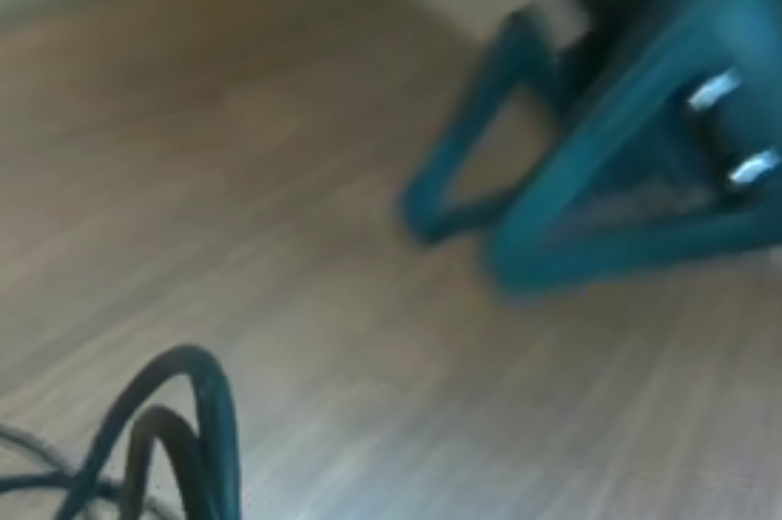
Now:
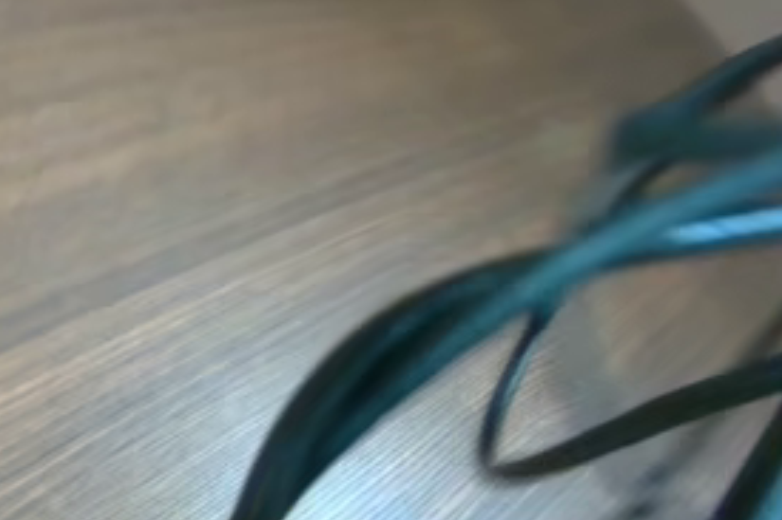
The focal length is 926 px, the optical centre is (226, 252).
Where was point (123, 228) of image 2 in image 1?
out of view
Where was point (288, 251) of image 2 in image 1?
[105, 353]
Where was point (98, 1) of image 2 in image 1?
out of view
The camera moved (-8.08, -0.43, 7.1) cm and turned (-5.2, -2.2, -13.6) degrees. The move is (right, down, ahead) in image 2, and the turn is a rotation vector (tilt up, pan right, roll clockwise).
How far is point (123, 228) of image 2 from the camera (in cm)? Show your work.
In image 1: out of view, so can't triangulate
Depth by eye ≈ 38.7 cm
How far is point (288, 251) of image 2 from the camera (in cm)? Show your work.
In image 1: (105, 353)
Lens distortion: small
Corrected for the turn = (105, 353) rotated by (5.2, 2.2, 13.6) degrees = (131, 242)
Disparity in x = 131 − 288 = -157 px
Pixels from centre = 131 − 226 = -95 px
Depth = (focal length × move right − pixels from centre × move ahead) ÷ disparity = (926 × (-8.08) − (-95) × 7.1) ÷ (-157) = (-7482.08 − (-674.5)) ÷ (-157) = -6807.58 ÷ (-157) = 43.4 cm
